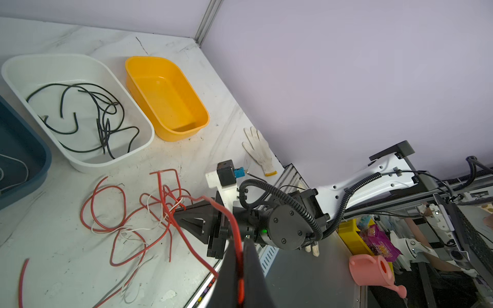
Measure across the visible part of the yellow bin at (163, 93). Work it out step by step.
Physical span ≈ 25.5 cm
Opposite edges: (140, 56), (190, 136)
Apparent span = sqrt((190 - 140)^2 + (136 - 56)^2) = 94 px
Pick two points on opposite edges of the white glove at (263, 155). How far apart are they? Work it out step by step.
Physical span ≈ 21.9 cm
Opposite edges: (243, 128), (276, 173)
Apparent span = sqrt((276 - 243)^2 + (173 - 128)^2) = 56 px
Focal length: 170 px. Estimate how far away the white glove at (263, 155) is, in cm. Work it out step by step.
Distance = focal length * physical span / apparent span = 170 * 21.9 / 56 = 66.5 cm
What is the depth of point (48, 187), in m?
0.307
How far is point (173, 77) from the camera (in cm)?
57.3
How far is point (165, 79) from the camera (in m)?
0.575
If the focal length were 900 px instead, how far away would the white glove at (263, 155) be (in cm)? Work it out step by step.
Distance = focal length * physical span / apparent span = 900 * 21.9 / 56 = 352.0 cm
